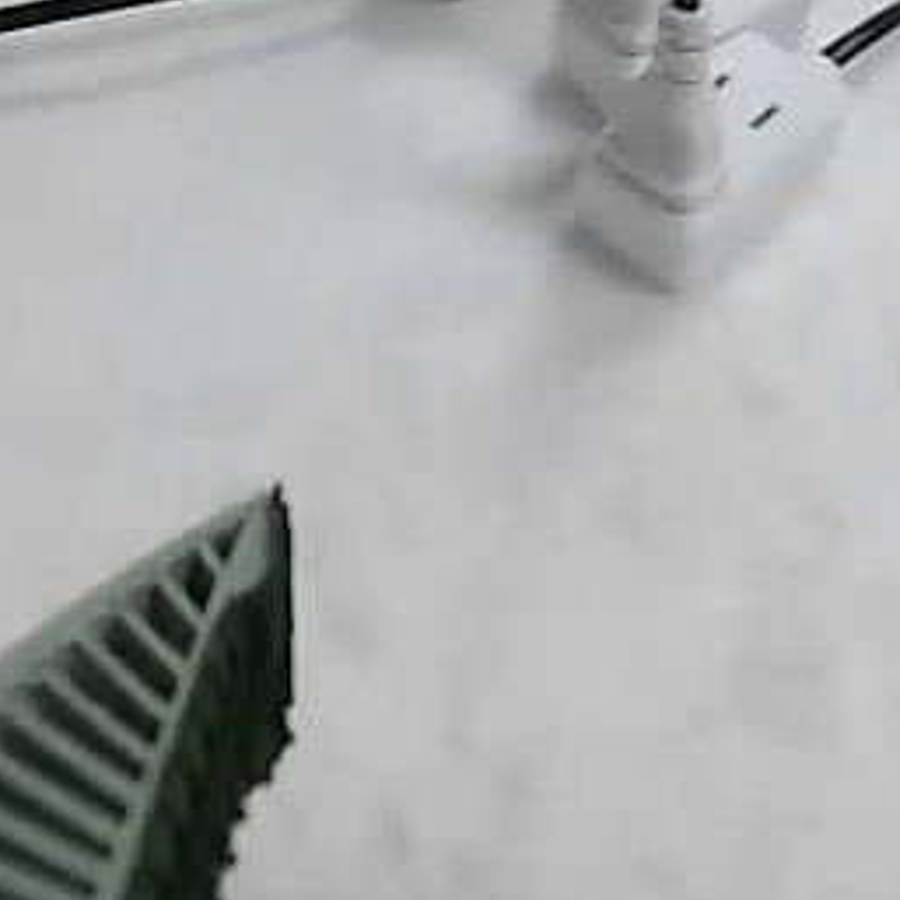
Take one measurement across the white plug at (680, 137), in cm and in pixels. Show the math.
Actual size: about 3.3 cm
Opposite edges: (621, 106), (791, 196)
Apparent size = sqrt((791 - 621)^2 + (196 - 106)^2) = 192 px
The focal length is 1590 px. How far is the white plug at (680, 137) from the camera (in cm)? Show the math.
Distance from the camera = focal length * actual size / apparent size = 1590 * 3.3 / 192 = 27.3 cm
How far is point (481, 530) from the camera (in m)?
0.244
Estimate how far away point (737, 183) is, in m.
0.270
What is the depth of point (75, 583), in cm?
24.7
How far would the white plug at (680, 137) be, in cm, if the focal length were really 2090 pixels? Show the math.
Distance from the camera = focal length * actual size / apparent size = 2090 * 3.3 / 192 = 35.9 cm
